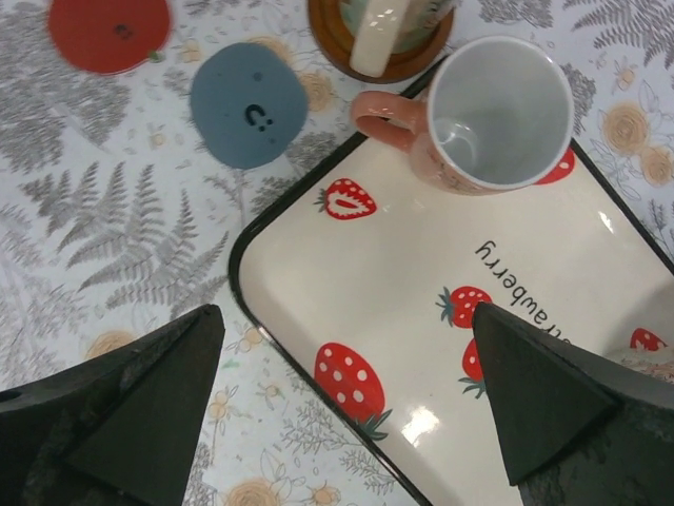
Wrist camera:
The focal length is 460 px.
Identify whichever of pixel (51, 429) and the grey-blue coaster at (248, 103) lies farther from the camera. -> It's the grey-blue coaster at (248, 103).
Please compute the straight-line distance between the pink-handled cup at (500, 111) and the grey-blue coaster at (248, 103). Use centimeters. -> My estimate is 17.6 centimeters.
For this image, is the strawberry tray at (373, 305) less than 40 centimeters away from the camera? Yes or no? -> Yes.
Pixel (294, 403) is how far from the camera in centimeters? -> I'd estimate 33.7 centimeters.
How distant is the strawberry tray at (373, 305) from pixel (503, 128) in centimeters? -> The distance is about 15.2 centimeters.
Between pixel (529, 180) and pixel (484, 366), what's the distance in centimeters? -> approx 13.6 centimeters
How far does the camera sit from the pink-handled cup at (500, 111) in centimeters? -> 29.5 centimeters.
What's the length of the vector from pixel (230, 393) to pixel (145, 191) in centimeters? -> Looks like 15.8 centimeters.
